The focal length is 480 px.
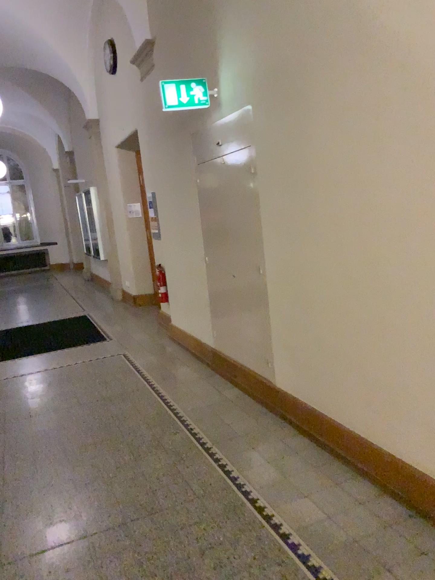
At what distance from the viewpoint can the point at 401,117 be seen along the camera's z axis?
2049 millimetres

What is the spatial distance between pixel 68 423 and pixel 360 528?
7.82ft

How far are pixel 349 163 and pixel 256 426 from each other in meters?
1.94

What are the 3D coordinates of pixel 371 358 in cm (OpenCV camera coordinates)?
(81, 39, 250)

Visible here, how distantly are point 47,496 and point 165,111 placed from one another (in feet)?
9.23

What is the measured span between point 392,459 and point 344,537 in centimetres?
47

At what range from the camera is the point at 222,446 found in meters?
3.16

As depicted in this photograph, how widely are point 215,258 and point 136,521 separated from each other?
233 cm

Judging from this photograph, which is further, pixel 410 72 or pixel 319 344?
pixel 319 344

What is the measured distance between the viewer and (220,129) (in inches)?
148

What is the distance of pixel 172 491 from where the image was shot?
107 inches

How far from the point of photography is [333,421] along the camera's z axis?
2918 millimetres

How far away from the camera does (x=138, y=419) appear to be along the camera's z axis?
12.2 feet

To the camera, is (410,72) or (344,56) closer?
(410,72)

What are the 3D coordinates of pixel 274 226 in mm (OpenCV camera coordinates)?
(384, -380, 3201)

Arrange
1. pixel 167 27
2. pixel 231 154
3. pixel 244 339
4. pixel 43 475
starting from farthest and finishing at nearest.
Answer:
1. pixel 167 27
2. pixel 244 339
3. pixel 231 154
4. pixel 43 475

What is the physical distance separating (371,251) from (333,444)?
1247 mm

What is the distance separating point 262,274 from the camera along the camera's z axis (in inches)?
137

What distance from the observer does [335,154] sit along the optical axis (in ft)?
8.20

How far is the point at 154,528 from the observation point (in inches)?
95.5

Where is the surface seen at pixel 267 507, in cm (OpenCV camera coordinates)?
(26, 116, 248)

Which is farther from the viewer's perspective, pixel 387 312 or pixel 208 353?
pixel 208 353

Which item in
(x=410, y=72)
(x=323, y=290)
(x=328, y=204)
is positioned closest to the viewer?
(x=410, y=72)
